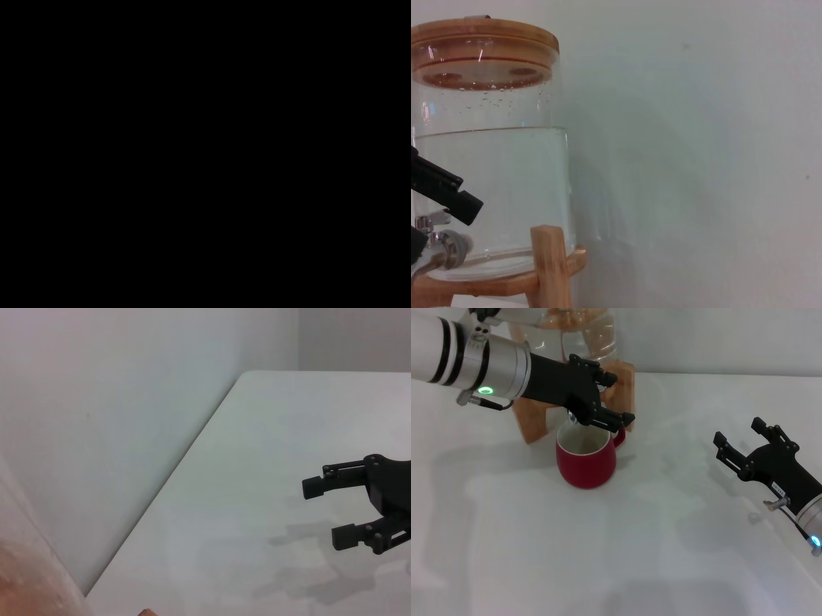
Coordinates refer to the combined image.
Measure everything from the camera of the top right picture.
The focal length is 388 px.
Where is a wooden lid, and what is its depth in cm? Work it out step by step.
Pixel: (482, 52)
Opposite edges: (485, 15), (485, 89)
Size in pixels = 89 - 15 = 74 px
Actual size ~ 6.2 cm
Distance = focal length * actual size / size in pixels = 388 * 6.2 / 74 = 32.5 cm
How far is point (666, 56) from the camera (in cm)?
44.2
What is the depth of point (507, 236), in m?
0.351
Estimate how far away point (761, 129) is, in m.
0.397
